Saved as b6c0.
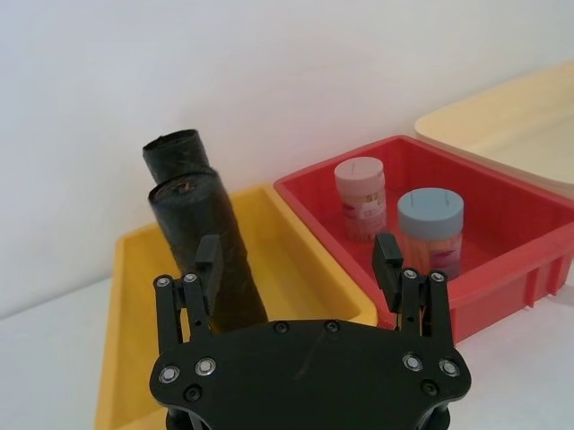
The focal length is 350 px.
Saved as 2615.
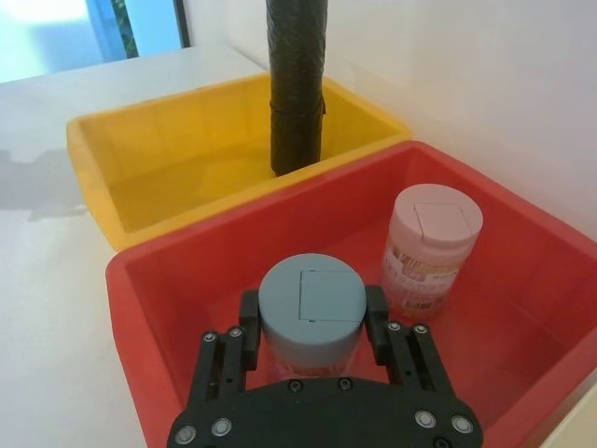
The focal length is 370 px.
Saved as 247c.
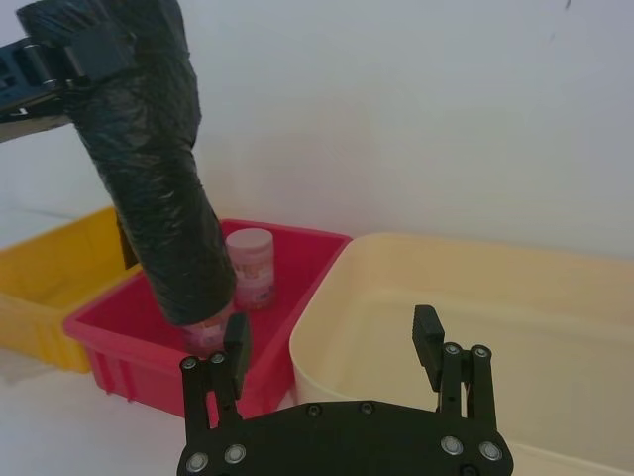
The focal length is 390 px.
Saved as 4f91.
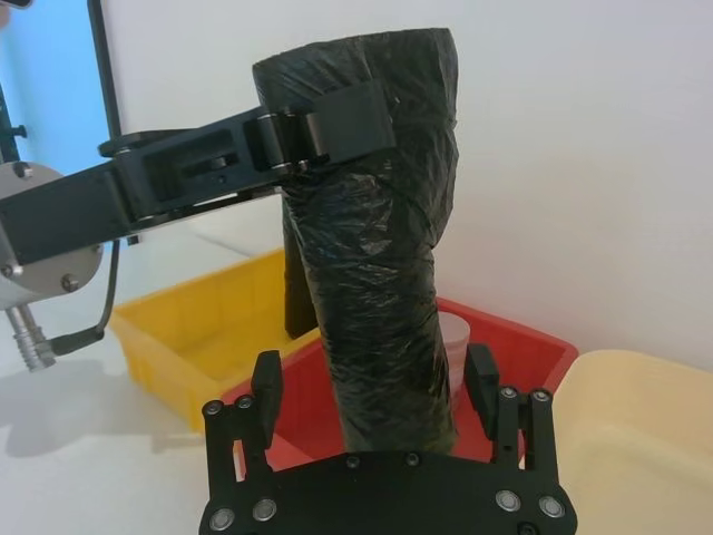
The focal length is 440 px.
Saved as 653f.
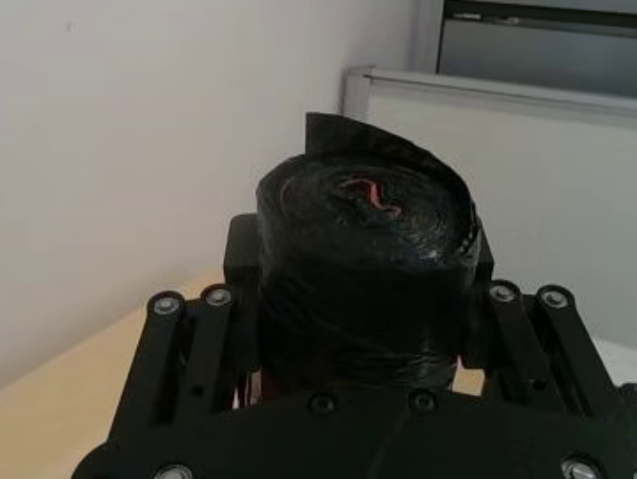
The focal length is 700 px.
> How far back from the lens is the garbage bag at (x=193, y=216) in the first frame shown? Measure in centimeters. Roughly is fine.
22
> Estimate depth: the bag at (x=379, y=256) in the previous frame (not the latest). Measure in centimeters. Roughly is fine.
13
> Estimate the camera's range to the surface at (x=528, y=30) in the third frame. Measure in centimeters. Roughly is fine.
36
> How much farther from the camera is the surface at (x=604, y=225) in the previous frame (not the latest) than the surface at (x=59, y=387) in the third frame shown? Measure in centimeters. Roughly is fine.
5
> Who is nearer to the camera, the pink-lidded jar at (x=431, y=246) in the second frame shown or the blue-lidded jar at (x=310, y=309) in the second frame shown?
blue-lidded jar
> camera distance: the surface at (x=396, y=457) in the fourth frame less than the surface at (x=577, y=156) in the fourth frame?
Yes
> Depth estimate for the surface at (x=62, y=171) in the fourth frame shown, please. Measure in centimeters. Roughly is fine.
109
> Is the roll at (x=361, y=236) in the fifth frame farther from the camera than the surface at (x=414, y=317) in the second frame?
No
